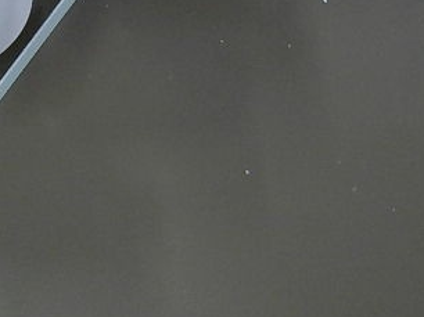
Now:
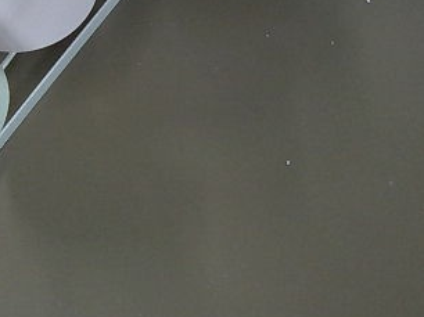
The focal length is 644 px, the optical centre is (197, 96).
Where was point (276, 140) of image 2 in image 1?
[233, 150]
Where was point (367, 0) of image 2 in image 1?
[324, 0]
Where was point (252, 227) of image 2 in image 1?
[211, 242]
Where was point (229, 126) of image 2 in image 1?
[184, 137]
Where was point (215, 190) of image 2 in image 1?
[172, 204]
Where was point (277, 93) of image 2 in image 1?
[233, 101]
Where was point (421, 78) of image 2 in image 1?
[382, 79]
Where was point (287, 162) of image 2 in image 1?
[245, 173]
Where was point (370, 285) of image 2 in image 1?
[335, 298]
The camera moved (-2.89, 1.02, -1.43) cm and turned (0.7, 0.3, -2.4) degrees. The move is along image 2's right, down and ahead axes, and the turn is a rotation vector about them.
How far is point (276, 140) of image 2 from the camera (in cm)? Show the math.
Match in image 1: (233, 150)
Lens distortion: small
With the camera's turn undone = (233, 150) rotated by (-0.7, -0.3, 2.4) degrees = (227, 159)
Disparity in x = 227 - 276 = -49 px
Pixels from centre = 227 - 197 = 30 px
Depth = (focal length * move right - pixels from centre * move ahead) / disparity = (644 * (-2.89) - 30 * (-1.43)) / (-49) = (-1861.16 - (-42.9)) / (-49) = -1818.26 / (-49) = 37.1 cm
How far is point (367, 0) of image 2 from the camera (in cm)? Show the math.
Match in image 1: (324, 0)
Lens distortion: small
With the camera's turn undone = (324, 0) rotated by (-0.7, -0.3, 2.4) degrees = (324, 13)
Disparity in x = 324 - 367 = -43 px
Pixels from centre = 324 - 197 = 127 px
Depth = (focal length * move right - pixels from centre * move ahead) / disparity = (644 * (-2.89) - 127 * (-1.43)) / (-43) = (-1861.16 - (-181.61)) / (-43) = -1679.55 / (-43) = 39.1 cm
